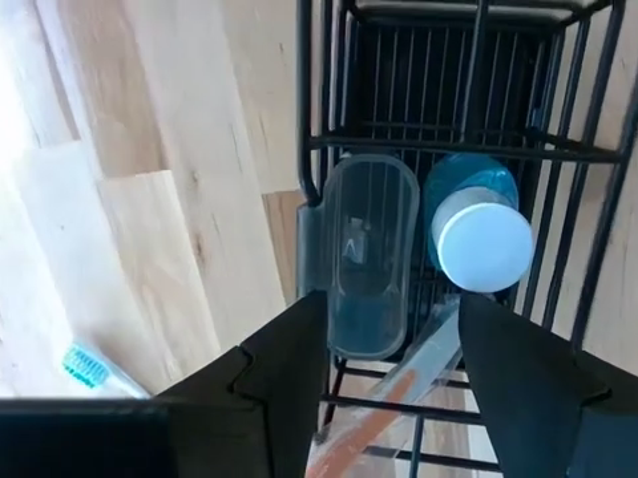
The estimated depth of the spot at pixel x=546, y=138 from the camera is 161 millimeters.
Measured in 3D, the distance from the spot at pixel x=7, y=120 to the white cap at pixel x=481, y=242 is 248 millimeters.
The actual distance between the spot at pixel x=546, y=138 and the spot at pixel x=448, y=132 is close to 40 millimeters.
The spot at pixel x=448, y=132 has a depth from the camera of 183 millimeters.
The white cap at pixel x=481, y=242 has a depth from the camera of 95 millimeters.
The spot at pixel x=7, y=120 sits 235 millimeters from the camera.
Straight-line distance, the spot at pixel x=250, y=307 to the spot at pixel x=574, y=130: 177 millimeters.
